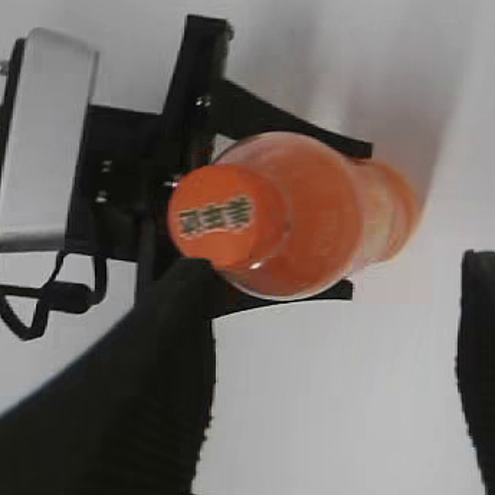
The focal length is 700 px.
[request] 70mm of clearance, enough for the cap at (228, 213)?
a. Yes b. No
[reply] a.
[request] Tell me the distance from the camera to the bottle at (288, 216).
a. 463mm b. 212mm
[reply] b.
[request] Straight-line distance, the bottle at (288, 216) to the cap at (228, 213)?
a. 135mm b. 22mm c. 74mm d. 40mm
[reply] b.
[request] I want to know how far the cap at (228, 213) is from the camera.
a. 197mm b. 320mm c. 845mm d. 520mm
[reply] a.
